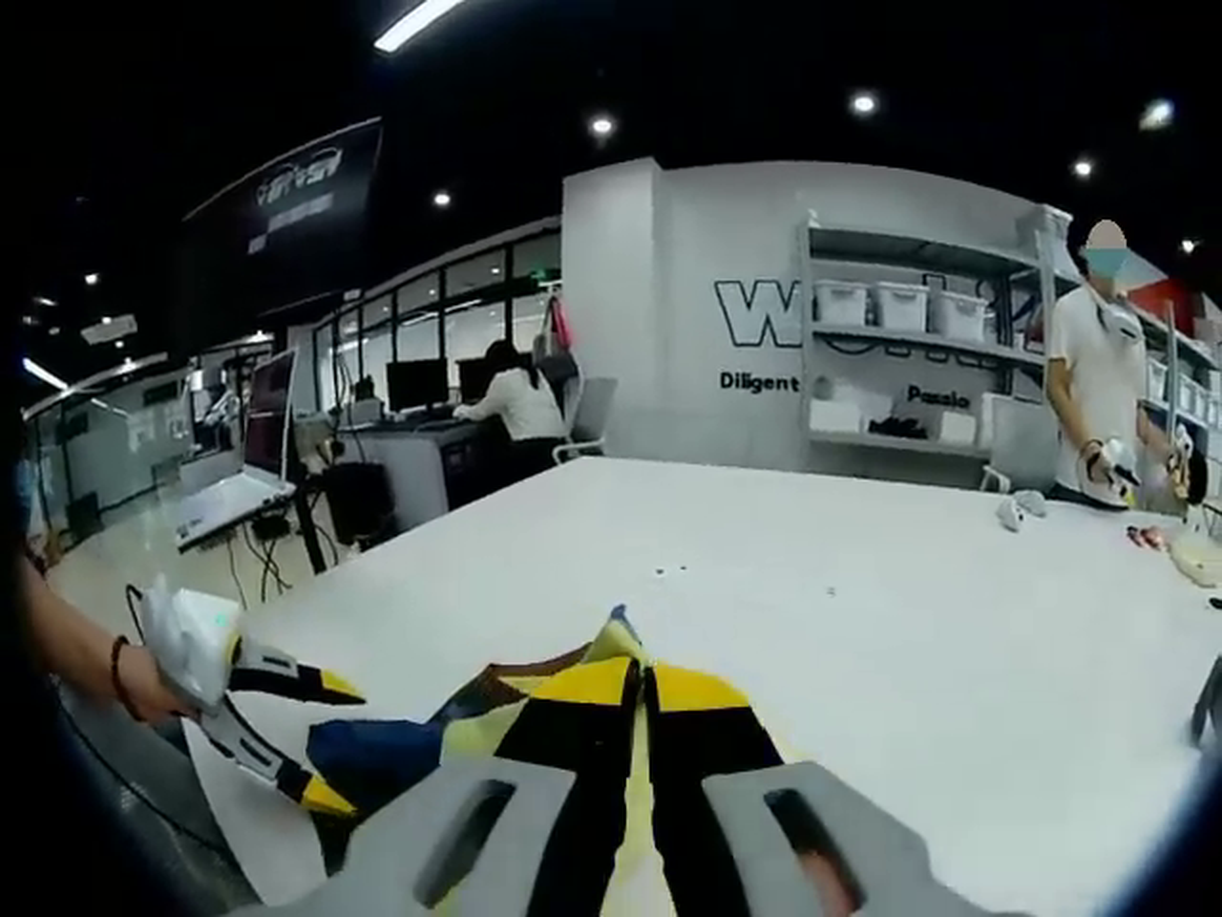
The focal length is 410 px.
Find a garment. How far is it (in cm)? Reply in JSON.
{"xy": [527, 409], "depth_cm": 214.0}
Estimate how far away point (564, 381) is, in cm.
267.0
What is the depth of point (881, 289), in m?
1.613
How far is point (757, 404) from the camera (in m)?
2.600
